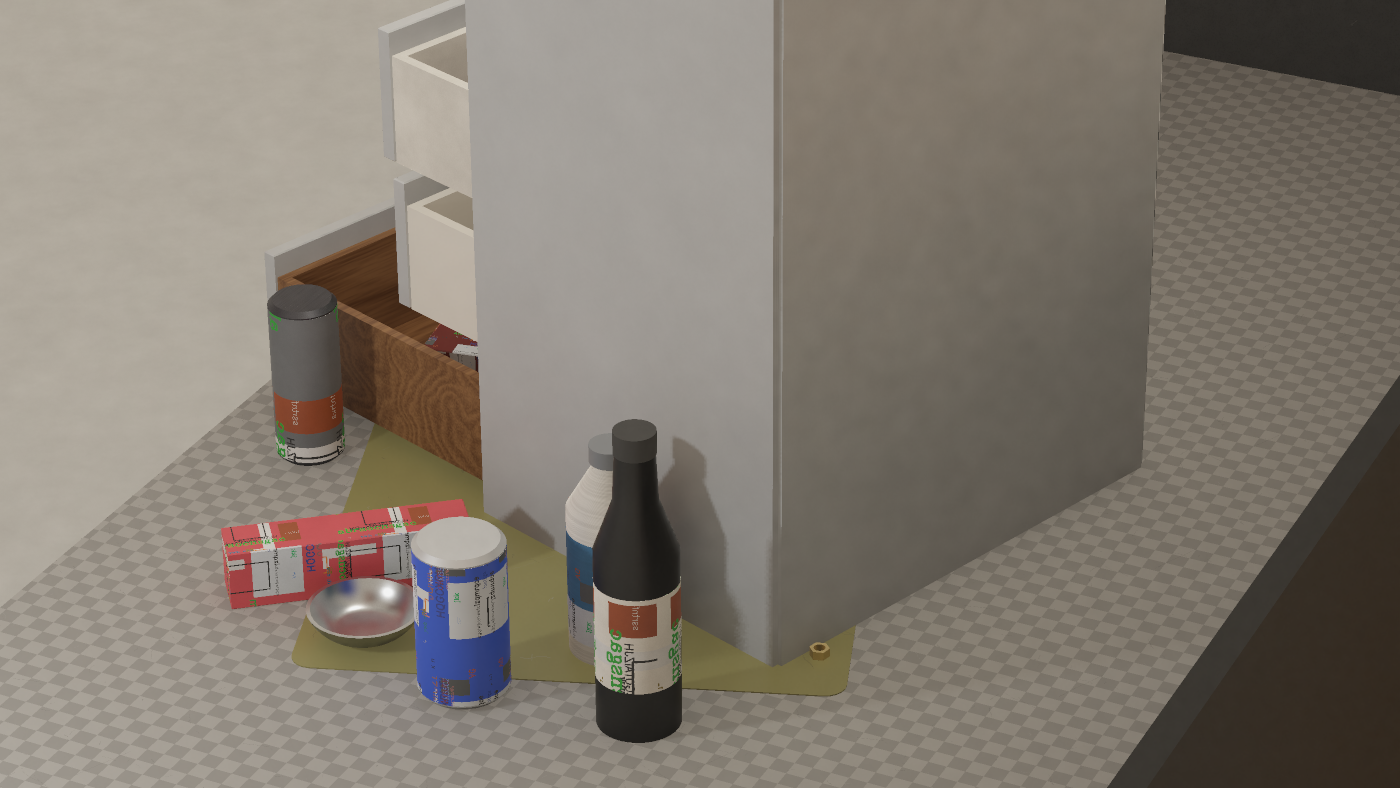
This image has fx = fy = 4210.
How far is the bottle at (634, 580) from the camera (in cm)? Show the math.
True size ~ 5.9 cm
Edges: (593, 581), (680, 580)
Size in pixels = sqrt((680 - 593)**2 + (581 - 580)**2) = 87 px
Depth = focal length * true size / size in pixels = 4210 * 5.9 / 87 = 285.5 cm
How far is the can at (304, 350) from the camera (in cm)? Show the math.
True size ~ 14.1 cm
Edges: (301, 284), (311, 465)
Size in pixels = sqrt((311 - 301)**2 + (465 - 284)**2) = 181 px
Depth = focal length * true size / size in pixels = 4210 * 14.1 / 181 = 328.0 cm
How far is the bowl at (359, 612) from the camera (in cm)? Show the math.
True size ~ 7.7 cm
Edges: (306, 612), (413, 612)
Size in pixels = 413 - 306 = 107 px
Depth = focal length * true size / size in pixels = 4210 * 7.7 / 107 = 303.0 cm
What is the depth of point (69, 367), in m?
4.692
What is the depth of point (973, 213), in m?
2.954
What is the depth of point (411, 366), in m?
3.201
